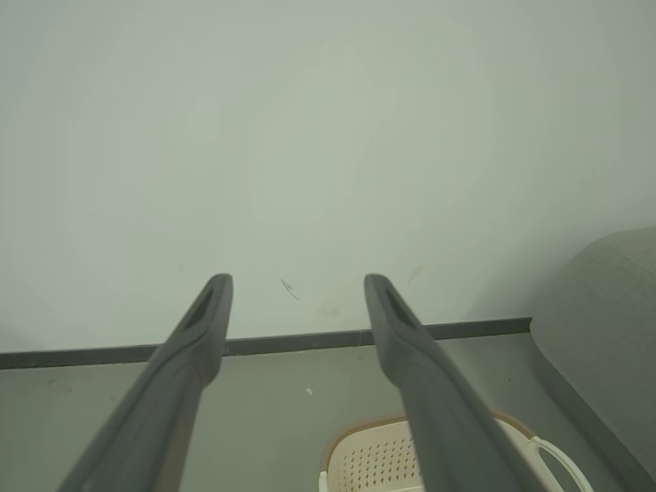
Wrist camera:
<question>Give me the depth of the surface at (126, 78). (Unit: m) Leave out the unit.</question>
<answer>0.426</answer>
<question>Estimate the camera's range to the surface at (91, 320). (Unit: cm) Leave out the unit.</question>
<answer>61.3</answer>
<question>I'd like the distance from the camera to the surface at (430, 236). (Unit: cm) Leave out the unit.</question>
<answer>63.1</answer>
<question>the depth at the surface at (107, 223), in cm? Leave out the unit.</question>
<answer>52.3</answer>
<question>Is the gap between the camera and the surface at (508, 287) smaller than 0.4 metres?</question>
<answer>no</answer>
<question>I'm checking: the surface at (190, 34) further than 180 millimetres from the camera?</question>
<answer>yes</answer>
